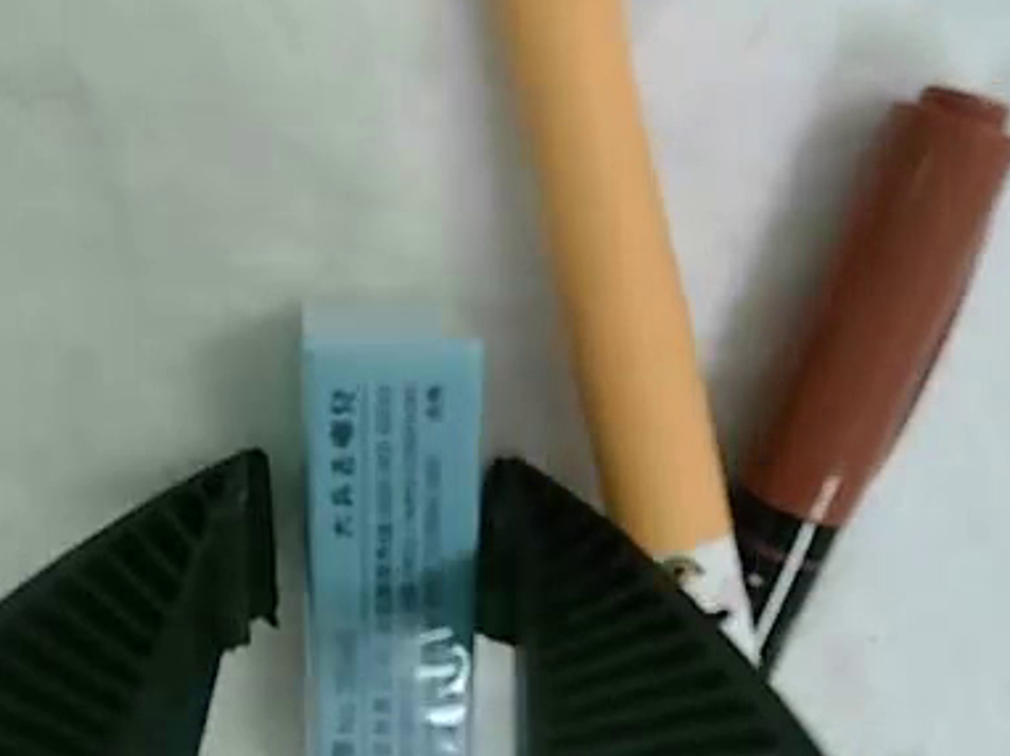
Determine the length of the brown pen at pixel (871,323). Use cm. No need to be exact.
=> 6 cm.
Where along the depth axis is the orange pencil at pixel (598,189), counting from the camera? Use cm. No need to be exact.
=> 12 cm.
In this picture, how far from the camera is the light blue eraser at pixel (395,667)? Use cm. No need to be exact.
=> 12 cm.
